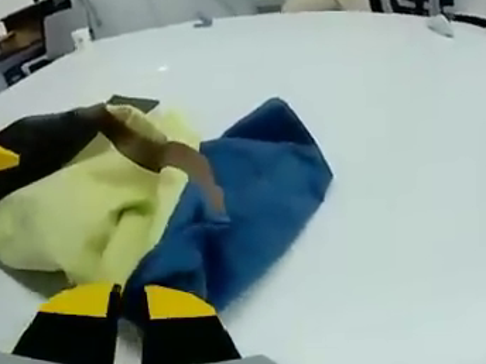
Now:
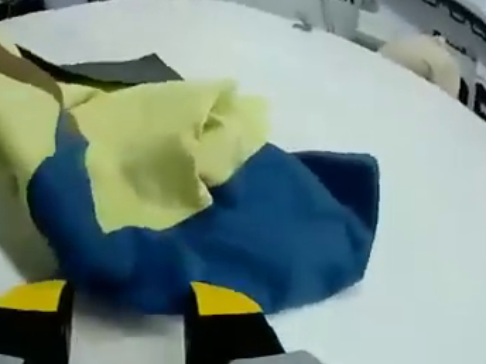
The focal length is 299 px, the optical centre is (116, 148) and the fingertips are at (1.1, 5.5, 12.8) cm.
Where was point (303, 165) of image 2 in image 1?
[232, 139]
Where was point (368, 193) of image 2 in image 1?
[292, 124]
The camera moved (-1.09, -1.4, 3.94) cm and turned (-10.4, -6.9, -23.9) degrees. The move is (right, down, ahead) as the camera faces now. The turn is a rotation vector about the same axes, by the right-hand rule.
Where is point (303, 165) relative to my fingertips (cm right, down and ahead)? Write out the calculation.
In image 1: (232, 139)
Lens distortion: too large to triangulate
Depth by eye ≈ 18.6 cm
Right of the camera ≈ 13.5 cm
Down from the camera ≈ 1.2 cm
Offset = (right, down, depth) - fingertips = (13.5, 1.2, 18.6) - (1.1, 5.5, 12.8) = (12.4, -4.3, 5.8) cm
Would closing now pinch that exact spot? no
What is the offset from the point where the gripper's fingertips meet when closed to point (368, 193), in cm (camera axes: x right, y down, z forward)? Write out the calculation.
In image 1: (292, 124)
Lens distortion: too large to triangulate
Depth by eye ≈ 16.2 cm
Right of the camera ≈ 18.7 cm
Down from the camera ≈ 3.4 cm
Offset = (right, down, depth) - fingertips = (18.7, 3.4, 16.2) - (1.1, 5.5, 12.8) = (17.6, -2.1, 3.4) cm
Would closing now pinch that exact spot? no
